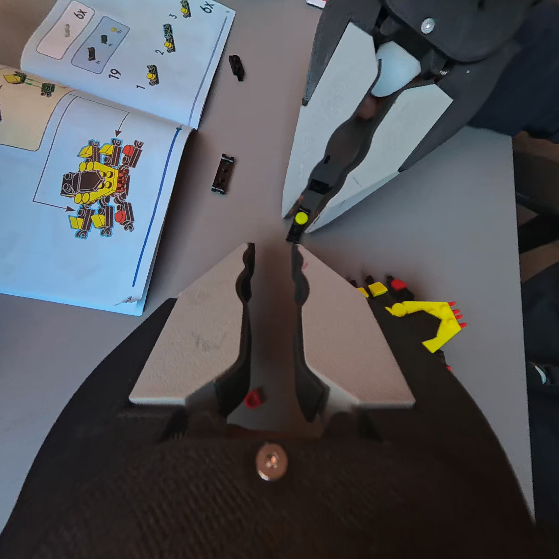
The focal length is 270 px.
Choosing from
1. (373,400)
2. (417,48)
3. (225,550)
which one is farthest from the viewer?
(417,48)

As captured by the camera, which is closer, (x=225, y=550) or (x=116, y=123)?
(x=225, y=550)

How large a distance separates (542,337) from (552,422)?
0.258ft

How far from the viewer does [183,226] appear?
6.29 inches

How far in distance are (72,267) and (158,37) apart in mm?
179

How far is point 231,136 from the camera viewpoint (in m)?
0.187

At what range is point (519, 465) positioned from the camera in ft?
0.605

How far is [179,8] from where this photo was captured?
20.3 centimetres

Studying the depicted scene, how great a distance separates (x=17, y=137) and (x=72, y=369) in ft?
0.383

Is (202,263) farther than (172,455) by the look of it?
Yes

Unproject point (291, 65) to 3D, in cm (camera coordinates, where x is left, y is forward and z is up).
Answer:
(-1.0, 22.5, 18.2)

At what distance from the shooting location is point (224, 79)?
199 millimetres

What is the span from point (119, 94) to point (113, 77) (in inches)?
0.47

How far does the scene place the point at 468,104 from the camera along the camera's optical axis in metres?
0.140

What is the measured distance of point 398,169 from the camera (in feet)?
0.506

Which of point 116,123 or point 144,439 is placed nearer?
point 144,439

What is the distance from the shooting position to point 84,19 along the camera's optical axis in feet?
0.566

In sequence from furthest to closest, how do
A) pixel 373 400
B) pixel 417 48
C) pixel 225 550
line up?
pixel 417 48
pixel 373 400
pixel 225 550

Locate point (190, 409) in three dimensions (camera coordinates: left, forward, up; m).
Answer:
(0.021, 0.064, -0.030)

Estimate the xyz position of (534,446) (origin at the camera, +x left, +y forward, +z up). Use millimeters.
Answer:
(-227, 253, -148)

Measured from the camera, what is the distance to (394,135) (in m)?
0.147

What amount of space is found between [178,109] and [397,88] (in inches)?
5.44

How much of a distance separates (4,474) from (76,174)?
134 millimetres
